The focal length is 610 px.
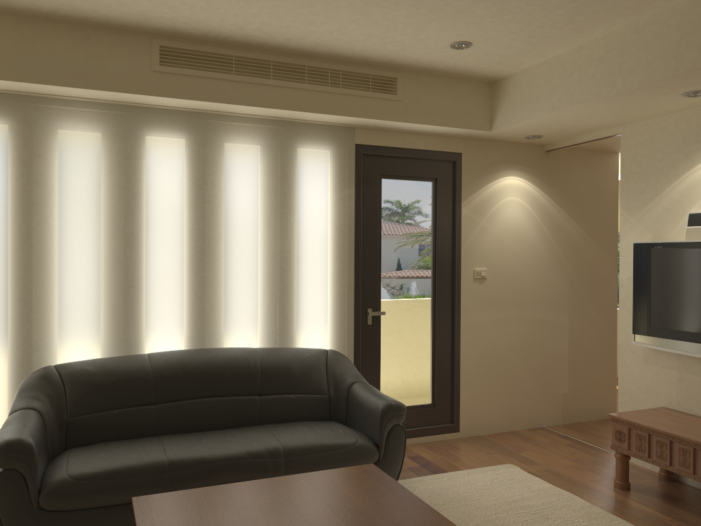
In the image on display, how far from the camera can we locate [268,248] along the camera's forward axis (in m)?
4.55

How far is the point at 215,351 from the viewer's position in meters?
4.15

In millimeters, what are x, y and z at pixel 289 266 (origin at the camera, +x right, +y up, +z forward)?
(-466, -29, 4621)

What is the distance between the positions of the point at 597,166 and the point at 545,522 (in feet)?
11.7

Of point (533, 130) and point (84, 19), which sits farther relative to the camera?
point (533, 130)

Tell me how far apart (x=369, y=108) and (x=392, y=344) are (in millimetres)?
1914

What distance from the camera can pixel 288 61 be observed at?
14.1ft

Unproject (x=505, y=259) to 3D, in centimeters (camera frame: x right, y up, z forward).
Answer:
(139, 3, 543)

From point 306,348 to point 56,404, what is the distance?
5.45 feet

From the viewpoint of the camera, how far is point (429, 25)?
12.4ft

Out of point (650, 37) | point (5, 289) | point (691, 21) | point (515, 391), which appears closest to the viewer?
point (691, 21)

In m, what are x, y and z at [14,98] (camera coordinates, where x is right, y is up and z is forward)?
(-2.16, 1.05, 3.89)

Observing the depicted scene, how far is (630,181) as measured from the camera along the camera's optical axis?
15.3 ft

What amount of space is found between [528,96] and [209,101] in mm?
2346

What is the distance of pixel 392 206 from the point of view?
16.5 ft

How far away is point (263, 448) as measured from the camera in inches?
139

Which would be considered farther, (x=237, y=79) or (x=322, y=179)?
(x=322, y=179)

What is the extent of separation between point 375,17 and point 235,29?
0.90 m

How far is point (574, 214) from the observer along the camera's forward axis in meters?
5.74

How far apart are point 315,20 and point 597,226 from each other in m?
3.56

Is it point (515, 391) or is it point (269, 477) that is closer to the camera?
point (269, 477)

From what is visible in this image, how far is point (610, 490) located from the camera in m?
4.10

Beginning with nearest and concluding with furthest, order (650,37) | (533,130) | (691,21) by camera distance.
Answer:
1. (691,21)
2. (650,37)
3. (533,130)
